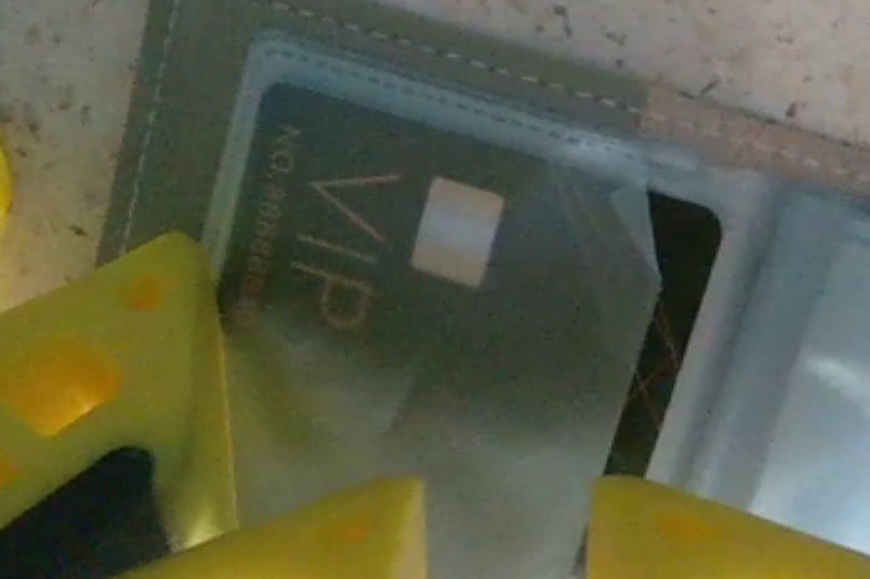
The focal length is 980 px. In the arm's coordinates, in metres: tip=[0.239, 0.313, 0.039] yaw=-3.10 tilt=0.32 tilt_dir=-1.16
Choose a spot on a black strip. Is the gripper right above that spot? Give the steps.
Black strip: pixel (687, 264)
Spot straight below the gripper: (525, 432)
Gap right in the picture ≈ 0.018 m
Gap up in the picture ≈ 0.020 m
Picture right, in the arm's axes = (cos(yaw), sin(yaw)) = (cos(-3.10), sin(-3.10)) = (-0.999, -0.042)
Picture up, in the arm's axes = (-sin(yaw), cos(yaw)) = (0.042, -0.999)
Move = gap right · picture right + gap up · picture up = 0.018 · (-0.999, -0.042) + 0.020 · (0.042, -0.999) = (-0.017, -0.021) m
New position = tip + move = (0.239, 0.313) + (-0.017, -0.021) = (0.222, 0.292) m
Distance to move = √((-0.017)² + (-0.021)²) = 0.027 m
Lined up (within 0.02 m)? 0.027 ≥ 0.02, so no
